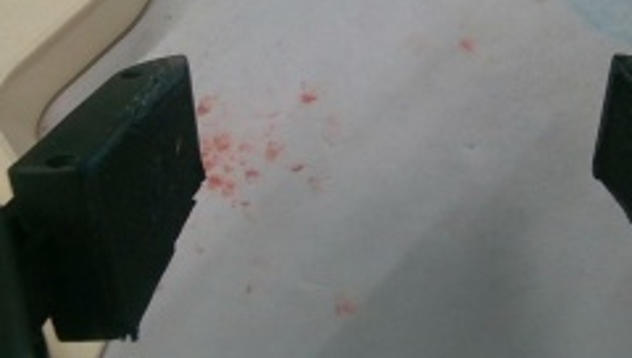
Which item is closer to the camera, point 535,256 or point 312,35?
point 535,256

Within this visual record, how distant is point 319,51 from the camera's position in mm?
164

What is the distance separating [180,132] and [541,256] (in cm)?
8.0

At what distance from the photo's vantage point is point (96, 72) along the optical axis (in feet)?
0.617

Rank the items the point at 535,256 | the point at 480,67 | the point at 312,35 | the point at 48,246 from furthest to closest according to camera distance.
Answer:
the point at 312,35, the point at 480,67, the point at 535,256, the point at 48,246

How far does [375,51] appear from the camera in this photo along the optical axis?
157 mm

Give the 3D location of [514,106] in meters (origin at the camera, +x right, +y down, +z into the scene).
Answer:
(0.050, -0.018, 0.138)

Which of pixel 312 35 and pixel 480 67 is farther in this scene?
pixel 312 35

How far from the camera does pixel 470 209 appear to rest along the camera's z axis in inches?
5.21

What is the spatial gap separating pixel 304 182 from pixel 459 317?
2.02 inches

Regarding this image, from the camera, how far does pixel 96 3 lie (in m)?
0.175

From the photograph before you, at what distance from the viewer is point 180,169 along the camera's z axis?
101 millimetres

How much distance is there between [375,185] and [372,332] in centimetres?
3.5

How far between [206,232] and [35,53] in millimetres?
76

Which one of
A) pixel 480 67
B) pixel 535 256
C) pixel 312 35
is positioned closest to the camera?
pixel 535 256

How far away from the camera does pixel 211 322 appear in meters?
0.144

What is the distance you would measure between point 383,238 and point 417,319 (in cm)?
2.0

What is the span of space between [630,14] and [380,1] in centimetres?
6.8

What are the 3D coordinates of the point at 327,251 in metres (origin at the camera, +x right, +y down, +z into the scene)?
(0.003, 0.017, 0.140)

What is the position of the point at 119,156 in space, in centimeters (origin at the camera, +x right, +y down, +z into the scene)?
(-2.7, -0.3, 8.1)

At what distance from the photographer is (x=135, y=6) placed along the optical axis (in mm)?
188

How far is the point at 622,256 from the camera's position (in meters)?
0.117

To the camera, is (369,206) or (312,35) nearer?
(369,206)
